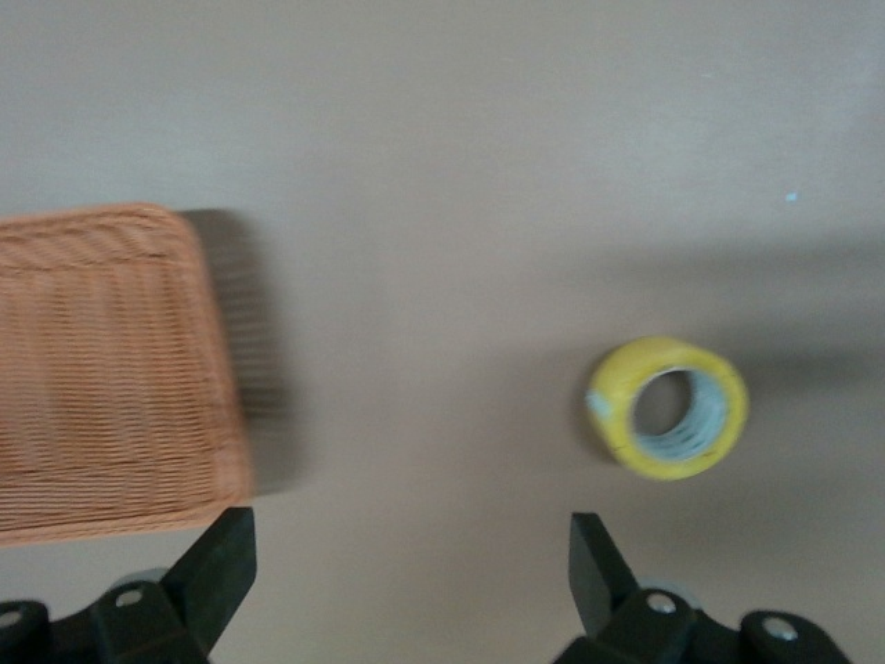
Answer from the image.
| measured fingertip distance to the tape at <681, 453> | 34 cm. |
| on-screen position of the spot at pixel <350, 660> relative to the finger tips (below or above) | Below. |
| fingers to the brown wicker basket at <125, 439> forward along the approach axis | 29 cm. |
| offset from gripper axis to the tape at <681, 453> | 20 cm right; 6 cm down. |
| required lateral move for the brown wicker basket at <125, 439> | Left. |
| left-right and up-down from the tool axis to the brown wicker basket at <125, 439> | 27 cm left; 5 cm down. |
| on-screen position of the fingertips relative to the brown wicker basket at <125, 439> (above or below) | Below. |
